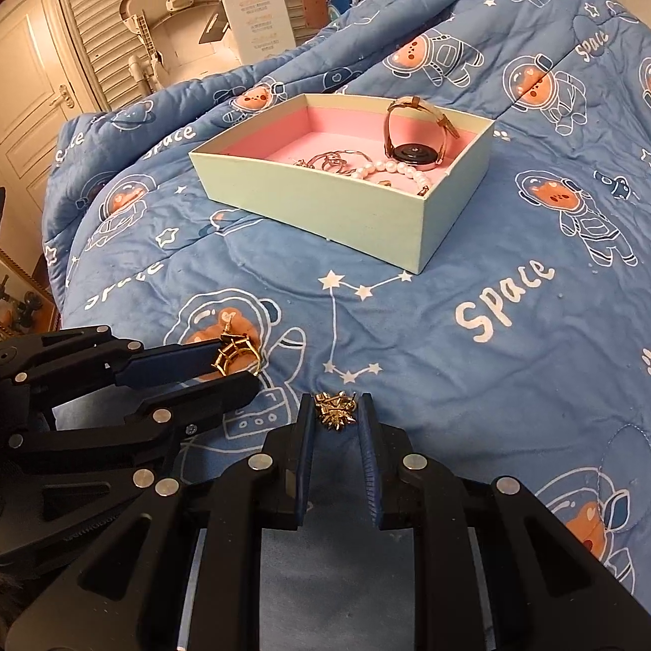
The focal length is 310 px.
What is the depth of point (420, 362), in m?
0.132
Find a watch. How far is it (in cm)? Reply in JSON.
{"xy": [414, 154], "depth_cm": 22.2}
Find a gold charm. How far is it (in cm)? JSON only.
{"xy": [334, 410], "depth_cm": 12.2}
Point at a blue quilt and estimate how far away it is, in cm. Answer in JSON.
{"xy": [562, 346], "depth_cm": 12.2}
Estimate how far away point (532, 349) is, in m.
0.124
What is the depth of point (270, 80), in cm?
28.8
